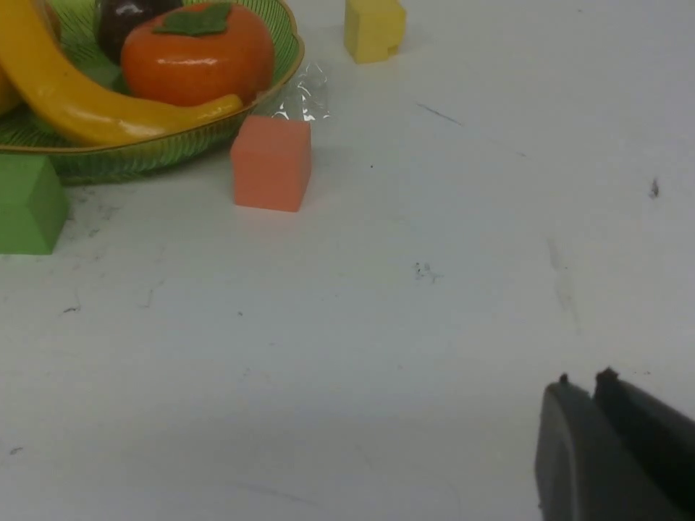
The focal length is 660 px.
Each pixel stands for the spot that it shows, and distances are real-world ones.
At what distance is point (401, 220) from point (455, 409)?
120mm

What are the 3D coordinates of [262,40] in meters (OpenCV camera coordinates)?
(-0.049, -0.126, 0.378)

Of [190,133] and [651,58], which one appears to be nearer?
[190,133]

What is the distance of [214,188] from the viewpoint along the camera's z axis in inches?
14.42

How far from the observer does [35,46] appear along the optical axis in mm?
345

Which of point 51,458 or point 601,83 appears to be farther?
point 601,83

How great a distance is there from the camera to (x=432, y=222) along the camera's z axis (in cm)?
35.2

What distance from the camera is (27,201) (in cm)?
29.7

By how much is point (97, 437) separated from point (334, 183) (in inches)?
7.47

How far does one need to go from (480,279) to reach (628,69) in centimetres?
26.5

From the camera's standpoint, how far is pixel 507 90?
46.1 cm

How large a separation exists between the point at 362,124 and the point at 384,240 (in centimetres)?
11.3

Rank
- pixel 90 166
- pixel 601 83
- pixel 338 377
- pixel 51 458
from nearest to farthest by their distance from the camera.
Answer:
pixel 51 458 → pixel 338 377 → pixel 90 166 → pixel 601 83

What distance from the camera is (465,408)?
0.872 feet

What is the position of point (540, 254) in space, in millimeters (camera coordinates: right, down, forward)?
(98, -3, 336)

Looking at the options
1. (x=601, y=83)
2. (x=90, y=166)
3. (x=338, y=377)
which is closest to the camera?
(x=338, y=377)

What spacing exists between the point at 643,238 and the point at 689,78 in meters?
0.200

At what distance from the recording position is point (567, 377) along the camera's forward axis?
27.9cm

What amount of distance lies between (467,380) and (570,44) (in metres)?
0.345

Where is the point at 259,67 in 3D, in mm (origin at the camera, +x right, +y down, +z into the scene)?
(-50, -110, 375)

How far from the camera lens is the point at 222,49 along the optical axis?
358 mm

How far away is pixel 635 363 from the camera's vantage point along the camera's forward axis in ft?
0.941
